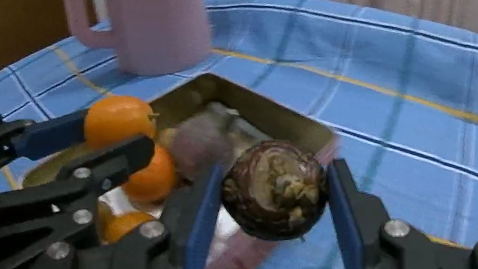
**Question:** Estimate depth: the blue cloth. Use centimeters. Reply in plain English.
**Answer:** Around 26.2 centimeters.

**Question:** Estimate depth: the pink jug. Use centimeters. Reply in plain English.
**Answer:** Around 37.8 centimeters.

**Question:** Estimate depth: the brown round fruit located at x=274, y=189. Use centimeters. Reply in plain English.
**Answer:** Around 10.7 centimeters.

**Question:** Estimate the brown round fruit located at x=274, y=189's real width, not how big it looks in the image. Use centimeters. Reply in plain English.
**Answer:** Maybe 3.6 centimeters.

